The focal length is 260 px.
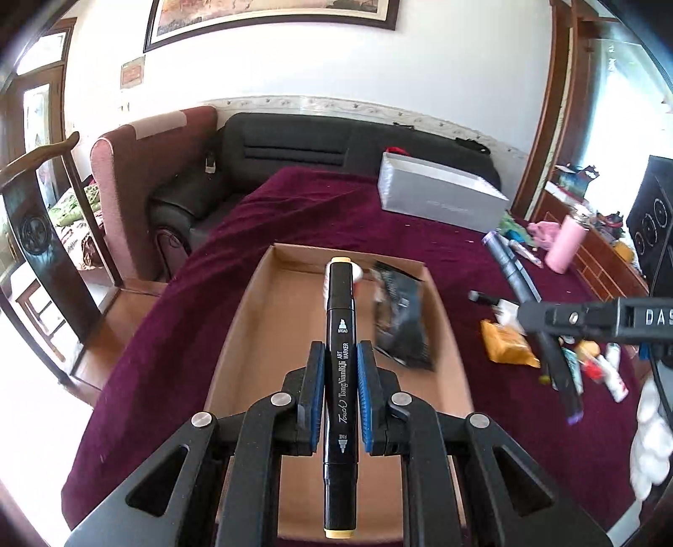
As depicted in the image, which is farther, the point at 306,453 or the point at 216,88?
the point at 216,88

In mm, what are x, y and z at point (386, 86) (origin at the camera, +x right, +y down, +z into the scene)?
(307, -1233, 1243)

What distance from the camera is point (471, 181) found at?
592mm

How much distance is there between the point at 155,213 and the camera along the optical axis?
993 millimetres

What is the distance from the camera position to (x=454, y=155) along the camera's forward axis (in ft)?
4.33

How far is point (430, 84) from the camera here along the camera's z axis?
3.908 feet

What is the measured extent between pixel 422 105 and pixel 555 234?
50.78 inches

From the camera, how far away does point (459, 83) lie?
3.781ft

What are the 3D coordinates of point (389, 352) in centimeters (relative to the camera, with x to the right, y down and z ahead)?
(4.6, 6.1, 22.3)

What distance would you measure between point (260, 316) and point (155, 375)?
0.412ft

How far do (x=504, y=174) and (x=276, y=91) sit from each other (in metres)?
1.69

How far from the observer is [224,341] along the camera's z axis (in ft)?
0.76

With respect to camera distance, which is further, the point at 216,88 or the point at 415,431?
the point at 216,88

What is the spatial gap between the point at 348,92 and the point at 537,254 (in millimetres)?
1439

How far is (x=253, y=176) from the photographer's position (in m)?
1.32

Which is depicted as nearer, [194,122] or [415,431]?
[415,431]

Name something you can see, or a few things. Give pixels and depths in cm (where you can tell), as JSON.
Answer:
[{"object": "grey box", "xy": [442, 194], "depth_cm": 47.3}, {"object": "open cardboard tray", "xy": [253, 320], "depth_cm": 24.4}, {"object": "maroon cloth", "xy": [177, 337], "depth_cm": 21.7}, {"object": "black sofa", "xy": [295, 143], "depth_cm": 130.9}, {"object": "black foil packet", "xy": [400, 320], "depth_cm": 24.5}, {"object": "pink bottle", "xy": [566, 244]}]

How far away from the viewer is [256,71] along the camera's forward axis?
46.45 inches
